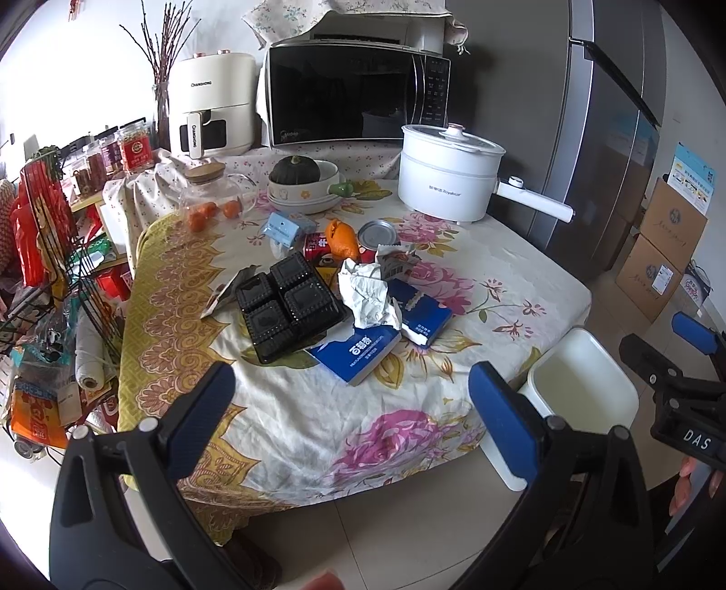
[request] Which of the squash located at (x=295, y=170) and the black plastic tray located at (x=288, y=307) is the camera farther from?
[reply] the squash
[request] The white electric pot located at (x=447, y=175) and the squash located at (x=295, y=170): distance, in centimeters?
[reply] approximately 29.5 cm
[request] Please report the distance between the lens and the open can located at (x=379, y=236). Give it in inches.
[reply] approximately 13.9 in
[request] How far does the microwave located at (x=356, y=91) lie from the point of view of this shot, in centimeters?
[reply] approximately 52.5 cm
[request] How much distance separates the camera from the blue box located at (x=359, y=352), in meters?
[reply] approximately 0.285 m
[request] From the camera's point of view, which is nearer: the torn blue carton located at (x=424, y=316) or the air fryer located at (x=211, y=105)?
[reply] the torn blue carton
